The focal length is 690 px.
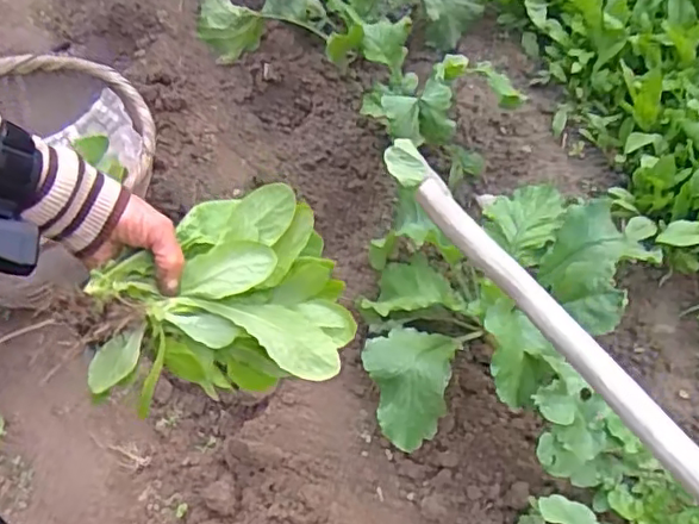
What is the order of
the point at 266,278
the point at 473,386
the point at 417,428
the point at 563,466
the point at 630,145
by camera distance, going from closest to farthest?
the point at 266,278 → the point at 563,466 → the point at 417,428 → the point at 473,386 → the point at 630,145

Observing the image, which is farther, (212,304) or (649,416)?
(649,416)

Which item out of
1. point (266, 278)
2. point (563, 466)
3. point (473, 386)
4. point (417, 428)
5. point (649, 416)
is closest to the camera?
point (266, 278)

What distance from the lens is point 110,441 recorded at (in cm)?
100.8

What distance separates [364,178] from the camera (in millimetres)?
1234

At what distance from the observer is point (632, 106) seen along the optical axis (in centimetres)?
114.7

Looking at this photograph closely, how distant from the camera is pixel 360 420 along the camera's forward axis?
100.9cm

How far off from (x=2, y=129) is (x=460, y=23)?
1.060 metres

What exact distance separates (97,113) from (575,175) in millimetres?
817

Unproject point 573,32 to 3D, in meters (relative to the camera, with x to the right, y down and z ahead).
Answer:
(0.408, -0.418, 1.256)

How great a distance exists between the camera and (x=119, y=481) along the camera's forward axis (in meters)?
0.981

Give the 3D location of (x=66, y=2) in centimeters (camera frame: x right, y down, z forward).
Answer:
(-62.1, -56.7, 150.9)

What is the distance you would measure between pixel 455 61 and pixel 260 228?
2.505 feet

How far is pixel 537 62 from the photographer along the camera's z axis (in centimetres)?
130.8

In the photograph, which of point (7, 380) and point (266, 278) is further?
point (7, 380)

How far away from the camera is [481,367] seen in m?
1.064

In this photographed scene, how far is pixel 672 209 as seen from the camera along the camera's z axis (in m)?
1.067

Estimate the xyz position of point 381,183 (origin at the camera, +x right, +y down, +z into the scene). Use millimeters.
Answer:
(57, -139, 1229)

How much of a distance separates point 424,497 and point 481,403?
0.161 m

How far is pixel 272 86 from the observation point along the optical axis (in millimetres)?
1355

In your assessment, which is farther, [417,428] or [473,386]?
[473,386]

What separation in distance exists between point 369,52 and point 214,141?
0.340 metres

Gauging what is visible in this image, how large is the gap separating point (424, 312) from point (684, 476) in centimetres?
46.0
